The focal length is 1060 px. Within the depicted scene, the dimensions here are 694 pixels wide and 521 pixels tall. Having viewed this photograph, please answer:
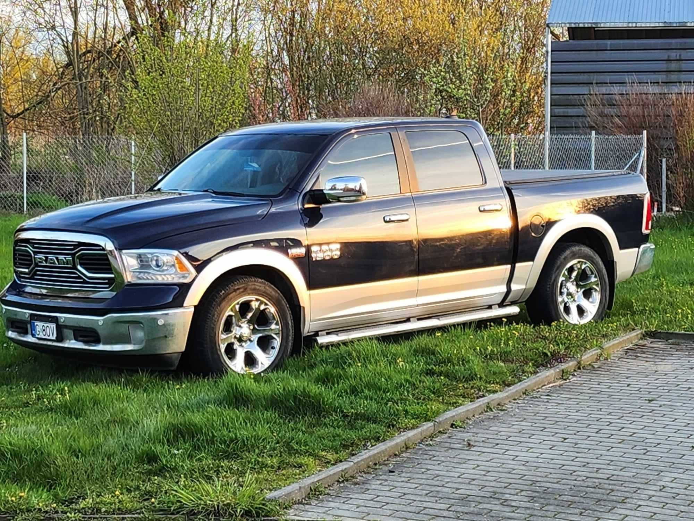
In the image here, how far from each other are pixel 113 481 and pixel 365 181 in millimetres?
3571

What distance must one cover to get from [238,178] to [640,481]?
13.8ft

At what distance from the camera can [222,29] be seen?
61.8ft

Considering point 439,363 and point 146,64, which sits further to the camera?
point 146,64

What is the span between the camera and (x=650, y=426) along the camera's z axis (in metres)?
6.43

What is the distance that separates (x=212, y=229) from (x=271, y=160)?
3.86 ft

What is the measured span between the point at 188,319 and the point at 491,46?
25386mm

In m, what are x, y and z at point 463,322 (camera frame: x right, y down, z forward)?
(0.99, 0.53, 9.00)

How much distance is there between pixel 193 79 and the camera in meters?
17.6

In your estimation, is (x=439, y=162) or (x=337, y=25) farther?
(x=337, y=25)

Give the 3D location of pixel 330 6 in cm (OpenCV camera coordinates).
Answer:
(-48, -724, 3014)

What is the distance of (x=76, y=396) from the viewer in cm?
687

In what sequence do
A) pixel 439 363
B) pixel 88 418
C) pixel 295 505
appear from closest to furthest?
pixel 295 505 → pixel 88 418 → pixel 439 363

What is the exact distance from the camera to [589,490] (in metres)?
5.18

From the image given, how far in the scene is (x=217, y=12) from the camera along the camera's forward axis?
22.0 meters

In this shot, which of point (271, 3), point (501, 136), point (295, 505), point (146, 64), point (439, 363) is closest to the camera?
point (295, 505)

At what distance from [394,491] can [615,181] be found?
5.58 meters

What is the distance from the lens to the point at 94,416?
252 inches

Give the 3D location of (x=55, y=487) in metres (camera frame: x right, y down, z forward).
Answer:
(-1.45, 1.12, 5.23)

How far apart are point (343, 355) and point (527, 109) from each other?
26024 millimetres

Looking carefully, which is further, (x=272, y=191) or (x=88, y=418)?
(x=272, y=191)

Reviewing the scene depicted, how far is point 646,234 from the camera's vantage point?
10.2 meters

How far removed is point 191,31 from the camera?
67.8 ft
